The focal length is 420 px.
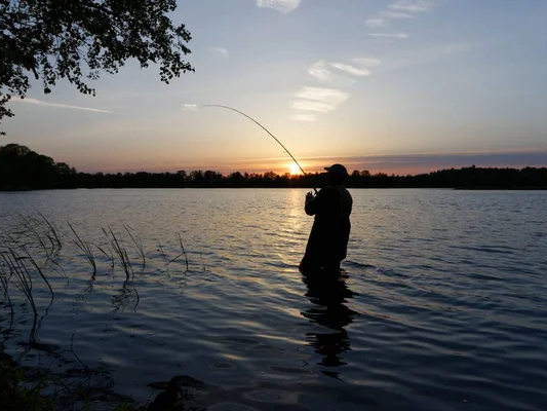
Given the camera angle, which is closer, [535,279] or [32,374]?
[32,374]

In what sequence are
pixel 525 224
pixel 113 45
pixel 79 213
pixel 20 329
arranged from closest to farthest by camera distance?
pixel 20 329 → pixel 113 45 → pixel 525 224 → pixel 79 213

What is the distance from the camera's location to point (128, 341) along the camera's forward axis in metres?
7.01

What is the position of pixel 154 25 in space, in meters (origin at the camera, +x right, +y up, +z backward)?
(-3.18, 4.81, -11.38)

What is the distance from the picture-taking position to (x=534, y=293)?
10.4 metres

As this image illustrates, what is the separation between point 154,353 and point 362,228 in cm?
2436

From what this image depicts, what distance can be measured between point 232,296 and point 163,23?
24.1 ft

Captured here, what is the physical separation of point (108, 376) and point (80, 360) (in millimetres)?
859

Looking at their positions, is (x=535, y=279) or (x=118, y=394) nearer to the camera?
(x=118, y=394)

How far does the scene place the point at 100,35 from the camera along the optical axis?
10.7 meters

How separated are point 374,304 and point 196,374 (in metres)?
5.00

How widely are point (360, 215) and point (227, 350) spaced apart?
1483 inches

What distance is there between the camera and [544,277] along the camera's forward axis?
12311 mm

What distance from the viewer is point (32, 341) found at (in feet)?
22.8

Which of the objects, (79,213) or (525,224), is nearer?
(525,224)

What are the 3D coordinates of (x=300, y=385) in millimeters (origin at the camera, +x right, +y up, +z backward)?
(340, -2289, -5361)

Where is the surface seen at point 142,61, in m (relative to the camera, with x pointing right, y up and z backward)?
(-3.64, 4.00, -11.81)

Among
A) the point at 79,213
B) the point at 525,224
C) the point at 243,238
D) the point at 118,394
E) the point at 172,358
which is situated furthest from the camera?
the point at 79,213

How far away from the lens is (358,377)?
5625 millimetres

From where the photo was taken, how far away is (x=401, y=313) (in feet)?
28.6

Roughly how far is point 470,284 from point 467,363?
6.23m

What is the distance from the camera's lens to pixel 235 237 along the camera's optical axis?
23.9m

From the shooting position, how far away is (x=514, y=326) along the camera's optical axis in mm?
7798
